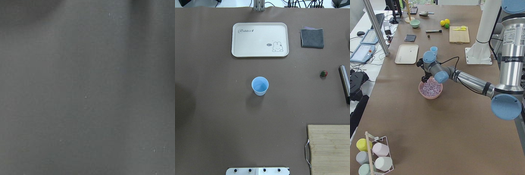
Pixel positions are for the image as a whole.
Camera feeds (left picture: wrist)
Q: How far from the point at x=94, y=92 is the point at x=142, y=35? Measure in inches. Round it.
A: approx. 3 inches
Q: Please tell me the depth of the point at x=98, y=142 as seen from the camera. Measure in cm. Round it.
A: approx. 39 centimeters
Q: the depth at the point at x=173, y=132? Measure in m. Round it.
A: approx. 0.38 meters
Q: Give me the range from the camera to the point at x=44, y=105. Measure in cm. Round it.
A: approx. 40 centimeters
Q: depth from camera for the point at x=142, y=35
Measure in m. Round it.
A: approx. 0.40 meters
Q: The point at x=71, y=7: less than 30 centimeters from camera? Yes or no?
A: no
